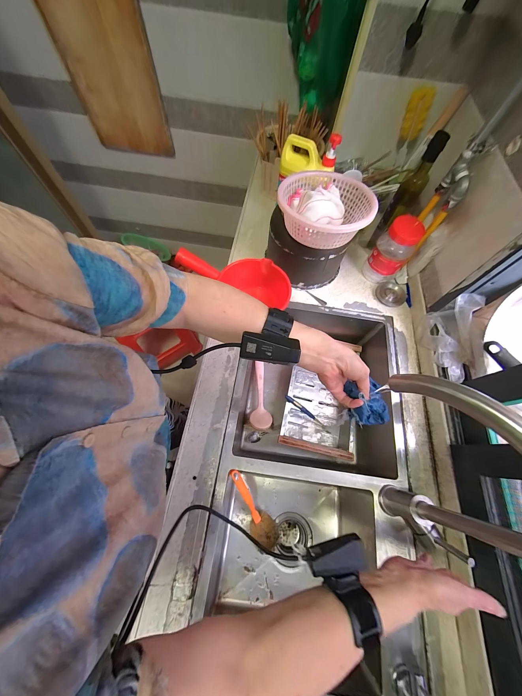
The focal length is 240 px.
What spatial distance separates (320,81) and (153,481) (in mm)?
1021

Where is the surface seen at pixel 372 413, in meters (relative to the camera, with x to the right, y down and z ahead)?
(0.180, 0.107, 0.381)

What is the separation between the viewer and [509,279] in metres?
0.468

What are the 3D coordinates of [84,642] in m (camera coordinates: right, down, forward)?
(-0.119, 0.199, 0.159)

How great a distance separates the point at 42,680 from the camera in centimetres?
13.9

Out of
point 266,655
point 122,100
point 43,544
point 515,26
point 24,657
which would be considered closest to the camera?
point 24,657

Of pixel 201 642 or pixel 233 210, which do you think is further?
pixel 233 210

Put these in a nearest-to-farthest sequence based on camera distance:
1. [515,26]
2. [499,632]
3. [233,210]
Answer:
[499,632], [515,26], [233,210]

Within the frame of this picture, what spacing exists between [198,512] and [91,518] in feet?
0.953

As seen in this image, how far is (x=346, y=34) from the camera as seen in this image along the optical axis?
1.765 ft

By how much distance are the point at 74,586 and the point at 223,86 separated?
138.8cm

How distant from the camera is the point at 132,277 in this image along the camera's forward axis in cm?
22.9

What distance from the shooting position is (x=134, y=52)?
794 mm

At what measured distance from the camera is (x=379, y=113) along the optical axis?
63.6cm

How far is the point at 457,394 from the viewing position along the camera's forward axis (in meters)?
0.228

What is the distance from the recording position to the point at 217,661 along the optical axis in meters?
0.210

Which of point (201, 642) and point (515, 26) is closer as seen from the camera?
point (201, 642)

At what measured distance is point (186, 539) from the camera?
436mm

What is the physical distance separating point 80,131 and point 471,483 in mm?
1739

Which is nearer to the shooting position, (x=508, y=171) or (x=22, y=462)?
(x=22, y=462)

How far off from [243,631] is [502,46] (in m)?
1.131

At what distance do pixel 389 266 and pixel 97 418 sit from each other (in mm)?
712

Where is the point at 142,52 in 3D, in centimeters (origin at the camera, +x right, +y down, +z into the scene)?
(-40.0, -99.5, 79.2)
